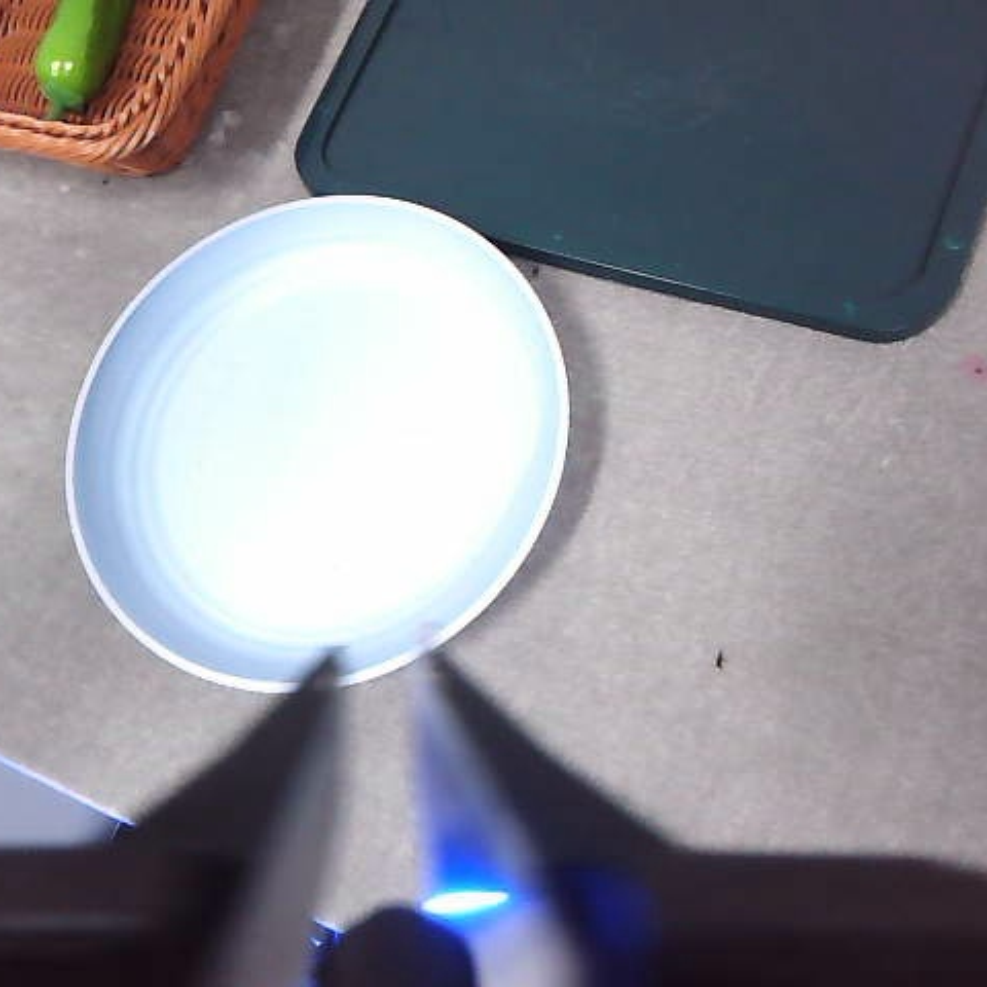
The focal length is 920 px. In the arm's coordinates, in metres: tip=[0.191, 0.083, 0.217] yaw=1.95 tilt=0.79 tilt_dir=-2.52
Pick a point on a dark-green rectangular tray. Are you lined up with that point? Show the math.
Dark-green rectangular tray: at (675, 144)
Where the gripper would land, going straight down: (527, 810)
Error right in the image ≈ 0.073 m
Error up in the image ≈ 0.249 m
Image right, in the arm's axes = (cos(yaw), sin(yaw)) = (cos(1.95), sin(1.95)) = (-0.370, 0.929)
Image up, in the arm's axes = (-sin(yaw), cos(yaw)) = (-0.929, -0.370)
Move = error right · image right + error up · image up = 0.073 · (-0.370, 0.929) + 0.249 · (-0.929, -0.370) = (-0.258, -0.024) m
Goal = tip + move = (0.191, 0.083) + (-0.258, -0.024) = (-0.067, 0.059) m
Length of the move = √((-0.258)² + (-0.024)²) = 0.259 m
Lined up (within 0.02 m)? 0.259 ≥ 0.02, so no
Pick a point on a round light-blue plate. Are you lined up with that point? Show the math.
Round light-blue plate: at (319, 436)
Where the gripper would land, going straight down: (527, 810)
Error right in the image ≈ -0.075 m
Error up in the image ≈ 0.143 m
Image right, in the arm's axes = (cos(yaw), sin(yaw)) = (cos(1.95), sin(1.95)) = (-0.370, 0.929)
Image up, in the arm's axes = (-sin(yaw), cos(yaw)) = (-0.929, -0.370)
Move = error right · image right + error up · image up = -0.075 · (-0.370, 0.929) + 0.143 · (-0.929, -0.370) = (-0.105, -0.123) m
Goal = tip + move = (0.191, 0.083) + (-0.105, -0.123) = (0.086, -0.040) m
Length of the move = √((-0.105)² + (-0.123)²) = 0.162 m
Lined up (within 0.02 m)? 0.162 ≥ 0.02, so no
